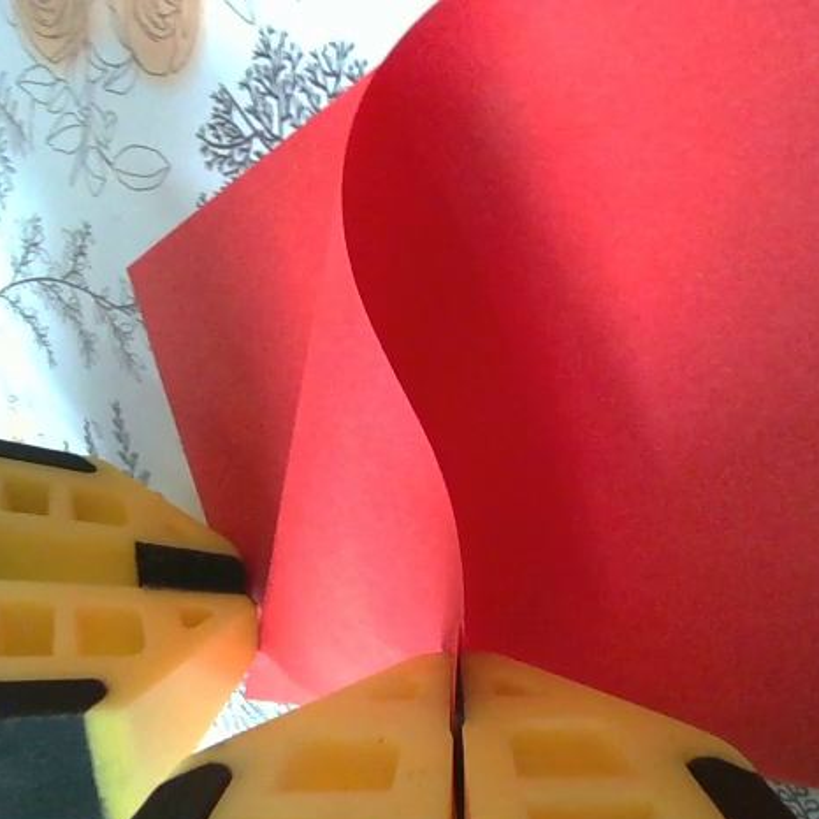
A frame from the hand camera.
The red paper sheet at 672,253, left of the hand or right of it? right
